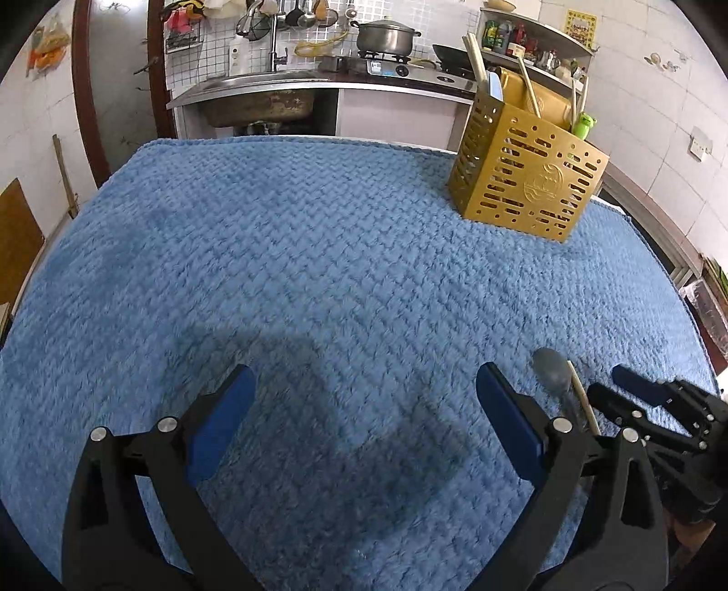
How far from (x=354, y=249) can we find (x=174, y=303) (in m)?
0.142

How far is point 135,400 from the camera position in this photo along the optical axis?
11.7 cm

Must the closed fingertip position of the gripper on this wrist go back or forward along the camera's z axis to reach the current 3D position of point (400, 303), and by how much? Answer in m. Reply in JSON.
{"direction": "forward", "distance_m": 0.060}

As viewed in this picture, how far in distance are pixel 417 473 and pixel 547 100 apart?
37.9cm

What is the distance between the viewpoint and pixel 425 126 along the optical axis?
1.071m

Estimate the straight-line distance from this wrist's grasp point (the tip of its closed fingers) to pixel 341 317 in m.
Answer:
0.052

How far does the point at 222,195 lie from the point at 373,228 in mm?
159

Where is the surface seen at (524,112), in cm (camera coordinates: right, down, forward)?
(14.0, -15.5, 18.0)

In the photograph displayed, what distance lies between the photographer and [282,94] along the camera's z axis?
80.8 centimetres

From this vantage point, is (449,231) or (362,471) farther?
(449,231)

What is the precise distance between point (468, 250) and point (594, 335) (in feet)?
0.499

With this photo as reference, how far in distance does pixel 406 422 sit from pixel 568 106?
38.0cm

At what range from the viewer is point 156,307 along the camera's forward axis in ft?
0.523

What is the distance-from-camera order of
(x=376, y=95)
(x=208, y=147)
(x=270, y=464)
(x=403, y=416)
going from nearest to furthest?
(x=270, y=464)
(x=403, y=416)
(x=208, y=147)
(x=376, y=95)

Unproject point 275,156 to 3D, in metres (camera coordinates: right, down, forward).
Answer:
(-0.113, -0.171, 0.317)

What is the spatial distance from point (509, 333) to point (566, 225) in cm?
19.1

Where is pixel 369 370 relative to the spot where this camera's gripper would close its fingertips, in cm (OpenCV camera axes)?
(0.4, 1.1, 2.6)

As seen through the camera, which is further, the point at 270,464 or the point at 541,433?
the point at 270,464

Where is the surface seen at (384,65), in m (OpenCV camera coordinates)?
(0.081, -0.860, 0.823)

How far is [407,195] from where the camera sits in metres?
0.285

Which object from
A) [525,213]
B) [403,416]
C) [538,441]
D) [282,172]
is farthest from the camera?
[282,172]

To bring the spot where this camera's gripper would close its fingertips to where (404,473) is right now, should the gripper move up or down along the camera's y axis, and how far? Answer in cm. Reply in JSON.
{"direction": "down", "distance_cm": 5.9}

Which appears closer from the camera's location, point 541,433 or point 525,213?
point 541,433

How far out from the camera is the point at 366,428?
0.441ft

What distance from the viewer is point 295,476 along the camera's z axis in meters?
0.113

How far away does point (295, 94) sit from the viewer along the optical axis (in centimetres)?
83.2

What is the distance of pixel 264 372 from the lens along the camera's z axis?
147 mm
